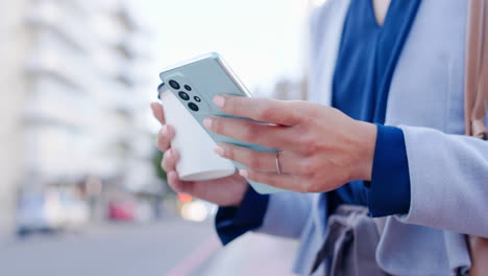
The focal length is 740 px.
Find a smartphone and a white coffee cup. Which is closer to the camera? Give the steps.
Smartphone: at (202, 94), depth ≈ 69.7 cm
White coffee cup: at (192, 143), depth ≈ 82.8 cm
Depths: 69.7 < 82.8
Closer: smartphone
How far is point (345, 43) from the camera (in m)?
0.951
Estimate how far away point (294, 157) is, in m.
0.660
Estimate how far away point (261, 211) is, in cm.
93.8
